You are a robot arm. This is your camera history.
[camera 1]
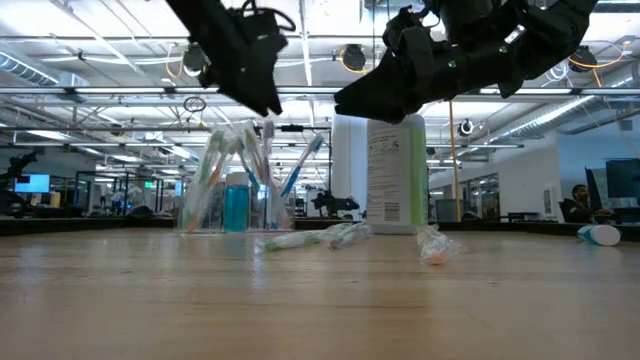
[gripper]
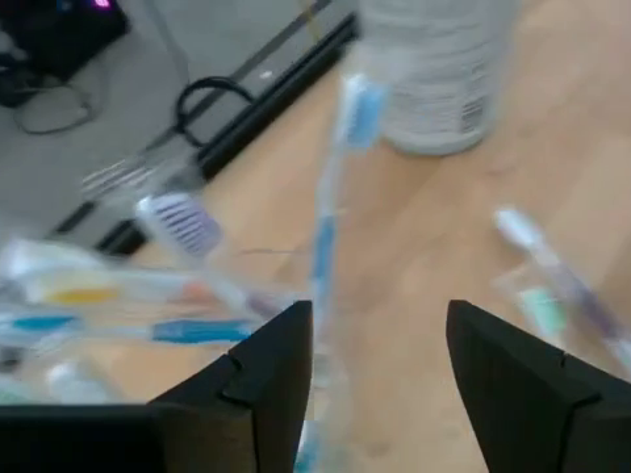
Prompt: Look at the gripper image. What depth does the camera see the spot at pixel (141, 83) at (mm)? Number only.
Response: 1932

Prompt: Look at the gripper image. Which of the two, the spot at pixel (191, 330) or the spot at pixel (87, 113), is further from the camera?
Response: spot at pixel (87, 113)

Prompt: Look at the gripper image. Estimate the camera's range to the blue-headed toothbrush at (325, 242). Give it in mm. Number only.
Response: 215

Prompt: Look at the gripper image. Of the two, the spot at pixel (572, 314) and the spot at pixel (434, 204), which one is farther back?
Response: spot at pixel (434, 204)

